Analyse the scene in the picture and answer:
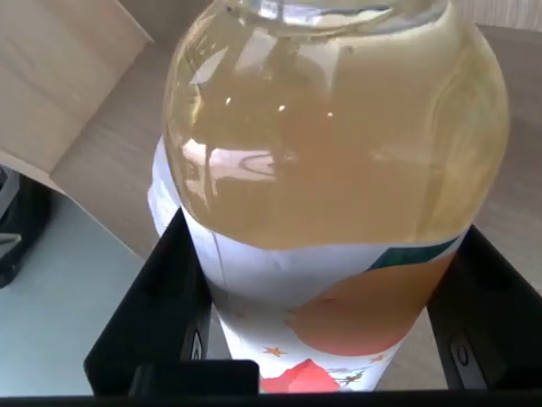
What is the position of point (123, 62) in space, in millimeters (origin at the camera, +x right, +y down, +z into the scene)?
(-279, -267, 701)

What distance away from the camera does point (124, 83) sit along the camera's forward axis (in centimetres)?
70.5

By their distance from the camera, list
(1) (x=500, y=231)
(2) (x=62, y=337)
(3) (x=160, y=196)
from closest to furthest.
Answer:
1. (1) (x=500, y=231)
2. (3) (x=160, y=196)
3. (2) (x=62, y=337)

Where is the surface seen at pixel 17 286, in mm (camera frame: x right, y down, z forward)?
(-1121, 368, 1643)

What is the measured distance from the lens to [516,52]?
0.409 meters

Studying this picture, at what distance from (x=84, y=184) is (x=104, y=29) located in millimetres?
278

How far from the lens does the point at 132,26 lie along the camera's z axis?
0.685 meters

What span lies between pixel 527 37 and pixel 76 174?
688 millimetres

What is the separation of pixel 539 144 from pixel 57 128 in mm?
723

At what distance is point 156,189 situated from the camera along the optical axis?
0.424 meters

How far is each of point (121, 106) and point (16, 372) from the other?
1.345 m

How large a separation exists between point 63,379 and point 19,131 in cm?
111.2

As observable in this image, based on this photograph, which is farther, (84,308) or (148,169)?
(84,308)

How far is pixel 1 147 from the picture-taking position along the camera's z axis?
0.615m

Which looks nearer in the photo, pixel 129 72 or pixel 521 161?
pixel 521 161

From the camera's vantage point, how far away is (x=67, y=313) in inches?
58.15

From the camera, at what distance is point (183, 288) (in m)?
0.090

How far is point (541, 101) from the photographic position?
14.95 inches

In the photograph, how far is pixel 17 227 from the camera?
159.1 cm

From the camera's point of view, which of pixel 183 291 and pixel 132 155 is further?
pixel 132 155

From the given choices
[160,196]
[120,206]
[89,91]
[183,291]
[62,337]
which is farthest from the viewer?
[62,337]

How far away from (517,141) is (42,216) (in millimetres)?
1862

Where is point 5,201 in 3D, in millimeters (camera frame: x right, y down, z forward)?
(-1117, -7, 1560)
